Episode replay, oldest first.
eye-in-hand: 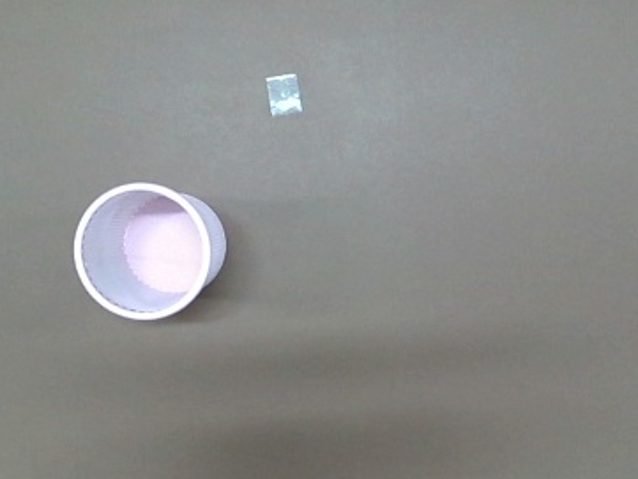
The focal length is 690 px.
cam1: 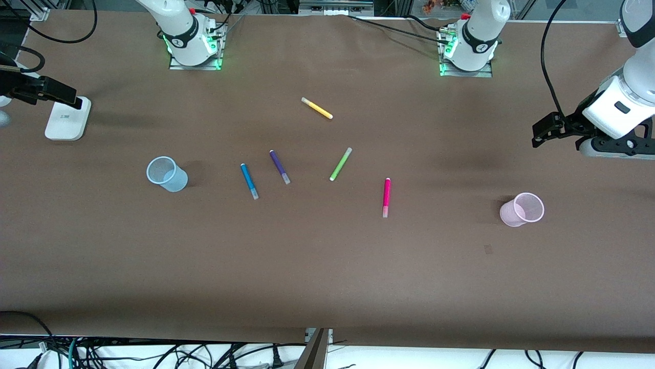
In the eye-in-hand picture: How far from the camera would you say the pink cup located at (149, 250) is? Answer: Approximately 0.522 meters.
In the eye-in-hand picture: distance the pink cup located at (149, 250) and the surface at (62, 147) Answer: Approximately 0.104 meters.
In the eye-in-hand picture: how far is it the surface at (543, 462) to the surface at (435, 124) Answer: Approximately 0.288 meters.
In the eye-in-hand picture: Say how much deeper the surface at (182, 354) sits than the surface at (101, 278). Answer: Approximately 0.073 meters.
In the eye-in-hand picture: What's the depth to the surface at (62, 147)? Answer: Approximately 0.531 meters.
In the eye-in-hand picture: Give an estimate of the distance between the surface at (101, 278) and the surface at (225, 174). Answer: Approximately 0.125 meters.
